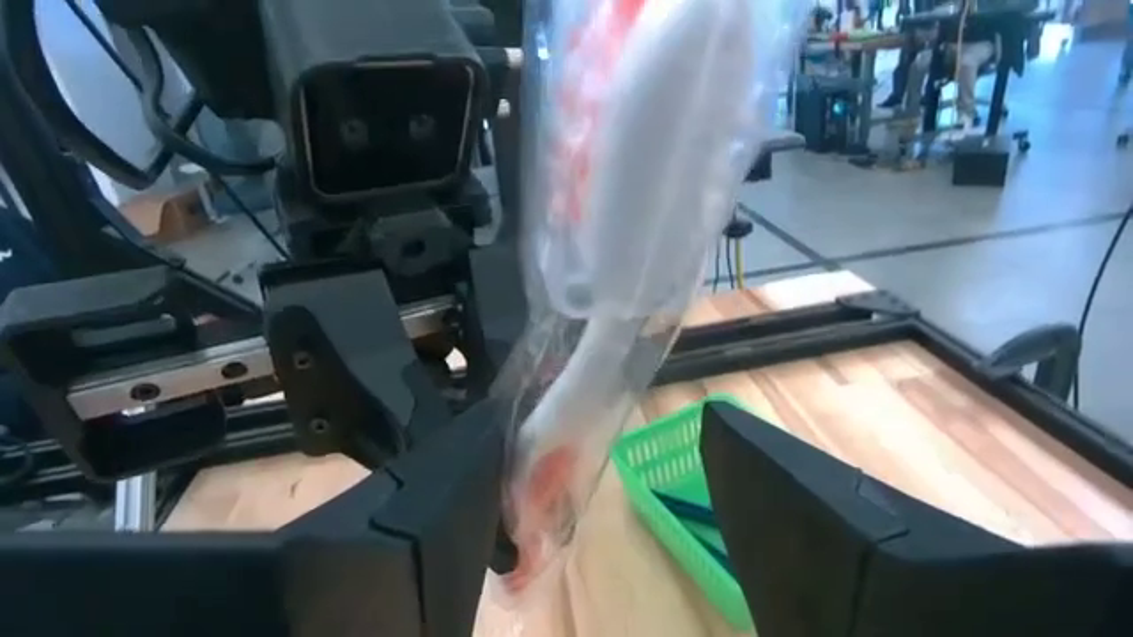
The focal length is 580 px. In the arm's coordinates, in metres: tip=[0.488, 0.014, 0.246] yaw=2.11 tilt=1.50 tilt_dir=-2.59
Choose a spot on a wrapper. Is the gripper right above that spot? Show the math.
Wrapper: pixel (540, 478)
Where the gripper would land: below the image
Offset right in the image ≈ -0.016 m
Offset up in the image ≈ -0.005 m, ignoring height (the point only appears above the landing spot because of the viewpoint)
Image right, in the arm's axes = (cos(yaw), sin(yaw)) = (cos(2.11), sin(2.11)) = (-0.513, 0.858)
Image up, in the arm's axes = (-sin(yaw), cos(yaw)) = (-0.858, -0.513)
Move = offset right * image right + offset up * image up = -0.016 * (-0.513, 0.858) + (-0.005) * (-0.858, -0.513) = (0.012, -0.011) m
Target = tip + move = (0.488, 0.014) + (0.012, -0.011) = (0.500, 0.003) m
Distance to move = sqrt(0.012^2 + (-0.011)^2) = 0.016 m
Lined up (within 0.02 m)? 0.016 < 0.02, so yes
